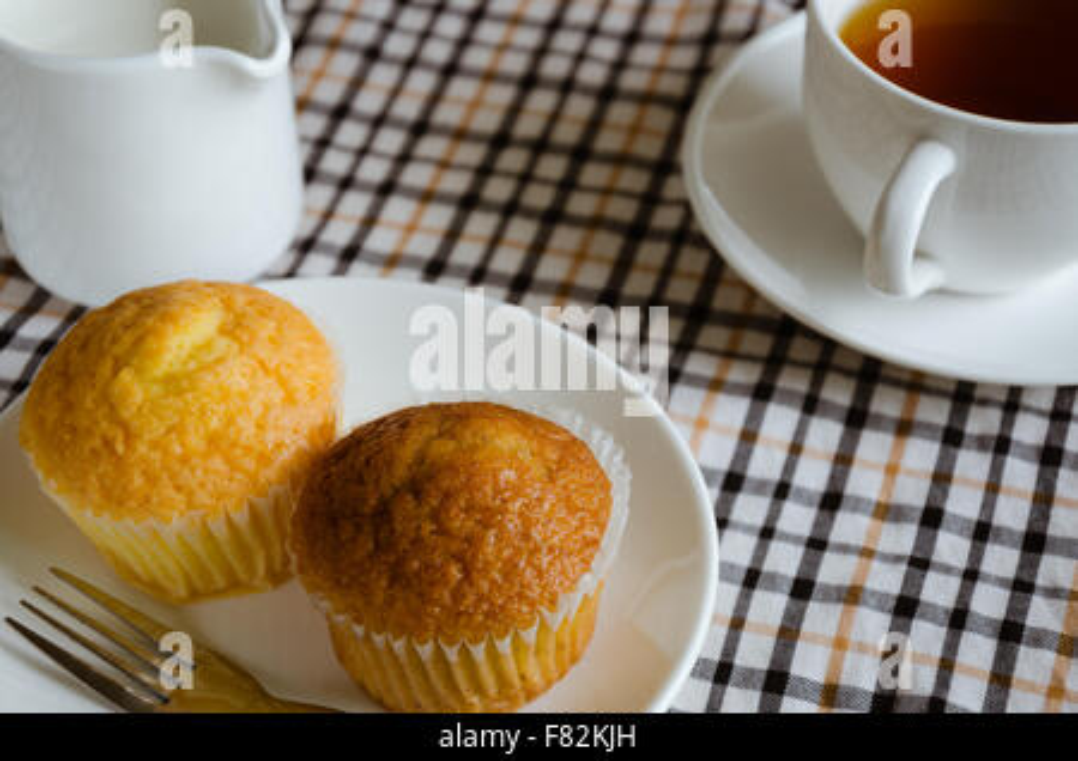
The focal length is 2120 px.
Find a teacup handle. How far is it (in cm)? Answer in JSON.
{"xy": [906, 223], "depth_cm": 46.9}
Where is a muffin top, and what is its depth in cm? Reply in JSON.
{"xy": [180, 403], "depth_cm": 43.8}
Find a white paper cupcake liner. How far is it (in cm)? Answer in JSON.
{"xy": [195, 546], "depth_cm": 44.7}
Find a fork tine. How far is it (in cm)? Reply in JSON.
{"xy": [101, 652], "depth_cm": 43.2}
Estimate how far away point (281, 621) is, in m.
0.45
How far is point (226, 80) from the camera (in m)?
0.49
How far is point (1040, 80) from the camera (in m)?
0.49
